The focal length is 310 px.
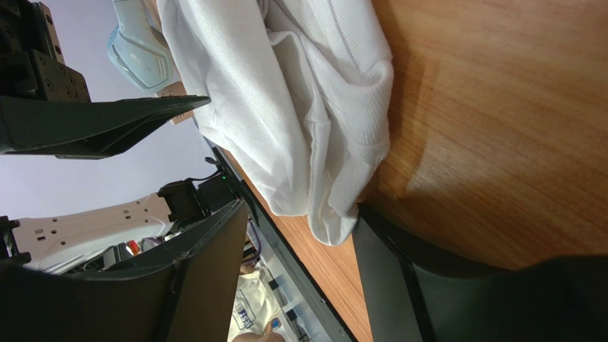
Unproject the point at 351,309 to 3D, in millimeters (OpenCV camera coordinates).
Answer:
(46, 125, 274)

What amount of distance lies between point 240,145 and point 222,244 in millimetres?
84

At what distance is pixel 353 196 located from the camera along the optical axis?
120 mm

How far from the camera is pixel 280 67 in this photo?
11.5cm

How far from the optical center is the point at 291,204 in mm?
149

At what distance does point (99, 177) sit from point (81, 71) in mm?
278

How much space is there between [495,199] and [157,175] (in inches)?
35.45

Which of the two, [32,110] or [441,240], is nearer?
[441,240]

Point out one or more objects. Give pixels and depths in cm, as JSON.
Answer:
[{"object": "white t-shirt", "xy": [307, 128], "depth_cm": 12.3}]

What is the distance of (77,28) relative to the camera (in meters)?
0.59

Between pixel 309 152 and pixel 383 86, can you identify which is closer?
pixel 383 86

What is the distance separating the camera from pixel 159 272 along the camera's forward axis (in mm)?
65

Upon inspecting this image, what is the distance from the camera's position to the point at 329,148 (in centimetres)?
12.2

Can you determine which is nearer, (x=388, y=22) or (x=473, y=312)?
(x=473, y=312)

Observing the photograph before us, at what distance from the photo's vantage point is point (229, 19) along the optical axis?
110mm

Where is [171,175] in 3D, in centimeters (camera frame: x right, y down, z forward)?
(-37.0, 1.6, 87.8)

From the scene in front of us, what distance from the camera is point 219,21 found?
111 mm

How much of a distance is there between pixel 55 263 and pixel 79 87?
31.4 cm
